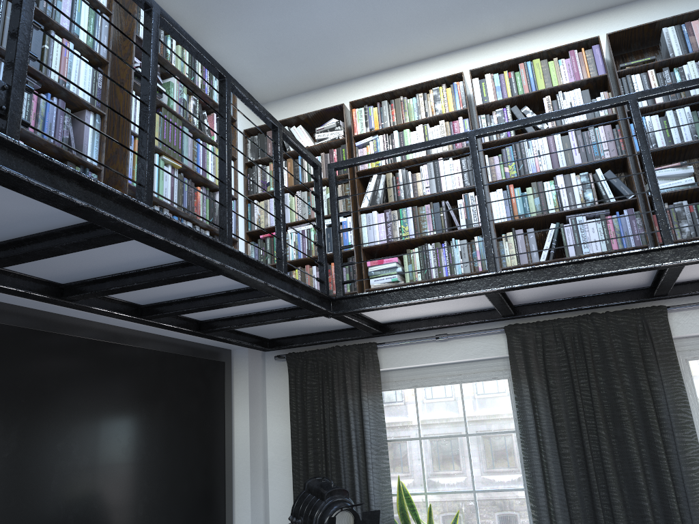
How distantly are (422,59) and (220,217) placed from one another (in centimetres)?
282

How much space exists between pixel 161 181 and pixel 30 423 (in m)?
1.30

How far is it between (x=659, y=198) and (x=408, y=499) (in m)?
2.33

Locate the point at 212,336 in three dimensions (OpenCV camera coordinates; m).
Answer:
(-0.85, 0.61, 3.74)

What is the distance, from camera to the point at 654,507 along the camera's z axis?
3.30m

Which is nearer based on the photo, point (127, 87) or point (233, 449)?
point (127, 87)

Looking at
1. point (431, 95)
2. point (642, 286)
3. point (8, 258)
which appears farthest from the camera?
point (431, 95)

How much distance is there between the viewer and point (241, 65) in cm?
463

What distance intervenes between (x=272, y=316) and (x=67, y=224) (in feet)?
5.42

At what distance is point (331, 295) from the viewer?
412cm

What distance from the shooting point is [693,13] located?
12.5 ft

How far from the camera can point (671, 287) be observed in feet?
11.1

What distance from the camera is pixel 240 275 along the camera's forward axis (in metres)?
2.49

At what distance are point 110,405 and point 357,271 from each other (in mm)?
1753

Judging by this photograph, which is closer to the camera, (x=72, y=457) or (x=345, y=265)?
(x=72, y=457)

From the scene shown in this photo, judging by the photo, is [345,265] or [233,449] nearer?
[345,265]

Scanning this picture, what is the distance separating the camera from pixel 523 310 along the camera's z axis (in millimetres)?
3876

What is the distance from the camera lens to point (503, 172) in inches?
156

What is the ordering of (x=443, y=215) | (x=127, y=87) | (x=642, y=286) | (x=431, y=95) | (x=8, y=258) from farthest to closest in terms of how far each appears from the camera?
1. (x=431, y=95)
2. (x=443, y=215)
3. (x=642, y=286)
4. (x=127, y=87)
5. (x=8, y=258)

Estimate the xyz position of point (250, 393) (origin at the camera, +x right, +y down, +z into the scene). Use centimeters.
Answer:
(-69, 108, 420)

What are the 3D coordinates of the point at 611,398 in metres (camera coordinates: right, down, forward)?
(1.52, 0.93, 3.51)

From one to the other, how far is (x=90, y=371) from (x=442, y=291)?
6.02 feet

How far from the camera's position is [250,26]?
420 centimetres
